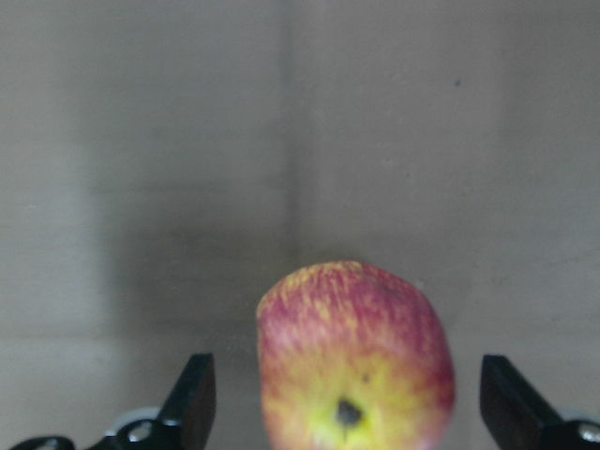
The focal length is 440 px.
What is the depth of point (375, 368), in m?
0.120
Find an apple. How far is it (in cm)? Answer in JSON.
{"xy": [357, 374], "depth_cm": 12.0}
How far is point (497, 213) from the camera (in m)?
0.169
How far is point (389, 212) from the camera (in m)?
0.171
